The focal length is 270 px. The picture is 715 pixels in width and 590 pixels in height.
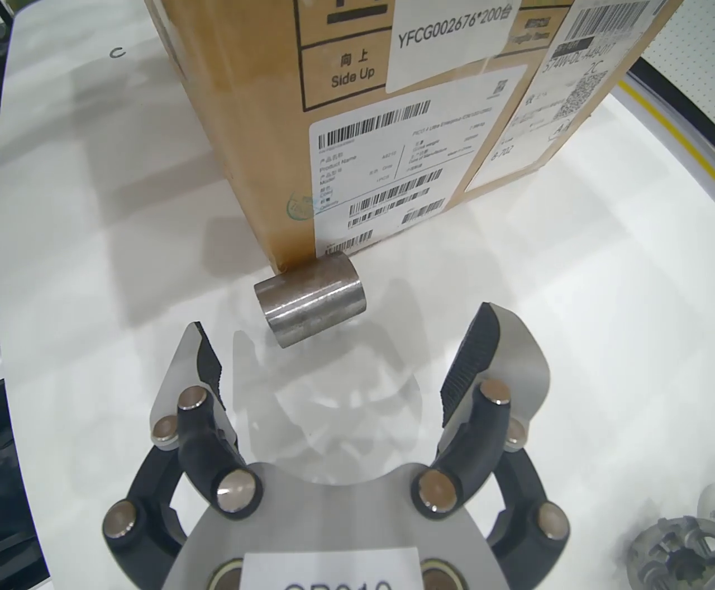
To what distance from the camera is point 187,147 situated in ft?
0.696

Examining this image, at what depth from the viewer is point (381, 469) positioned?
147 mm

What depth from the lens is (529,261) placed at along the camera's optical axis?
0.193 metres

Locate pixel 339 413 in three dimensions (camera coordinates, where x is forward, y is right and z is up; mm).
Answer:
(155, -9, -68)

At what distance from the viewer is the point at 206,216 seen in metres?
0.192

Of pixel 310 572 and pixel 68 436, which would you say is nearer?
pixel 310 572

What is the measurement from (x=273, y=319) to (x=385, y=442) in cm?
9.2

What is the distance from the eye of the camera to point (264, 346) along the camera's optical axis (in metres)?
0.165

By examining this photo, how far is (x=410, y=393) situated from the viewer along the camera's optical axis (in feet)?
0.526

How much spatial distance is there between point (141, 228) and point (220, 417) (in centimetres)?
17.7

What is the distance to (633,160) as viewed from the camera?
23.6 cm

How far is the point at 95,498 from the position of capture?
0.134 metres

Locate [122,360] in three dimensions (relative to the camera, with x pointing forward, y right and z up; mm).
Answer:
(158, -139, -39)

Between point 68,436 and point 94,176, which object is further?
point 94,176

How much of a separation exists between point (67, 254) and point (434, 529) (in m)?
0.261

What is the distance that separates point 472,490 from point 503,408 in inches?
0.80

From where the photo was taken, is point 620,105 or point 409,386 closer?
point 409,386

